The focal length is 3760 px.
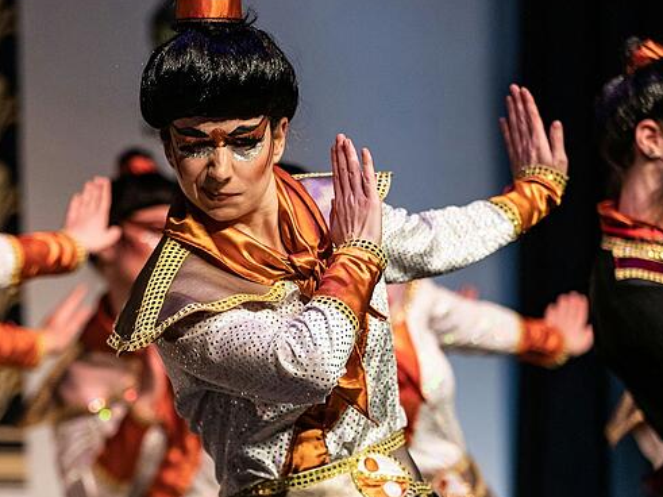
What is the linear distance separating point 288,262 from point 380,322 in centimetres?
22

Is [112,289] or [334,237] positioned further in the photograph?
[112,289]

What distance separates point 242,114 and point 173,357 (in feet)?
1.39

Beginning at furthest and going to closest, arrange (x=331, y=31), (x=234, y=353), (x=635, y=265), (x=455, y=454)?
(x=331, y=31) → (x=455, y=454) → (x=635, y=265) → (x=234, y=353)

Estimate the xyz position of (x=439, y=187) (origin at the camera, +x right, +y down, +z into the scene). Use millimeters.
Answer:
(351, -200, 12225)

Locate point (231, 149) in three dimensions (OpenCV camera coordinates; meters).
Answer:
(-0.16, -0.16, 6.16)

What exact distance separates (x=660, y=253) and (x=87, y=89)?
4.88m

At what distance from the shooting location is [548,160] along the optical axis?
6987 mm

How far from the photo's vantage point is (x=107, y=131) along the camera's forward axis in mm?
12684

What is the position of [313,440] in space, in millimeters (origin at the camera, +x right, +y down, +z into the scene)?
(-29, 321, 6275)

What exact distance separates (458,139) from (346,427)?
614 cm

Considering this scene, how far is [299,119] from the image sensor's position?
21.2ft

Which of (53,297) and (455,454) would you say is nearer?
(455,454)

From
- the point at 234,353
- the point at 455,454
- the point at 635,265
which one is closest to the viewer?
the point at 234,353

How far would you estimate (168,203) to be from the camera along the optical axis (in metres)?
10.3

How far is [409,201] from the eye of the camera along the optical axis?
1221 cm

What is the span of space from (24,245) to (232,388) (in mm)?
1951

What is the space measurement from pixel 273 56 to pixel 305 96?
37cm

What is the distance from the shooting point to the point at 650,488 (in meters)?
8.50

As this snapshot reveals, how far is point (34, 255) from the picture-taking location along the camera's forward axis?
791 cm

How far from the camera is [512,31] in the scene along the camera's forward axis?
12642 millimetres

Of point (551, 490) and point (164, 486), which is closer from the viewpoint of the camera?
point (164, 486)

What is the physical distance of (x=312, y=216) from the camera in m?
6.42
